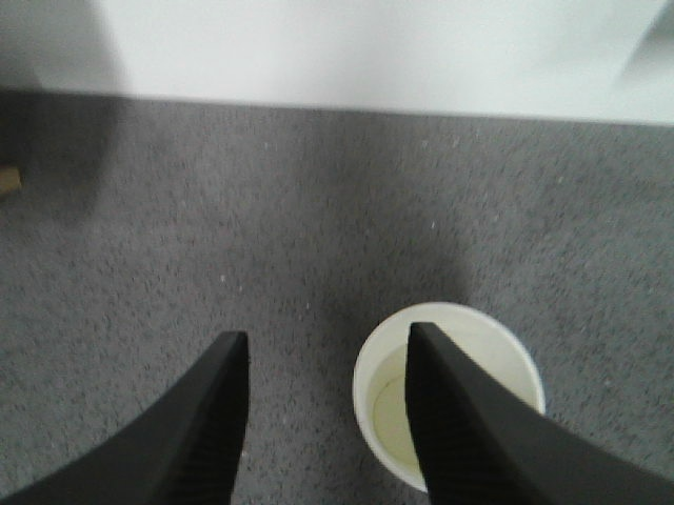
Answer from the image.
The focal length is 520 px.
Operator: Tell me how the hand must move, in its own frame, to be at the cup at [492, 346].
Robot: right 8.9 centimeters; down 8.6 centimeters; forward 13.1 centimeters
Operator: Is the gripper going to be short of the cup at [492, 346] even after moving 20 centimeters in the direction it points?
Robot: no
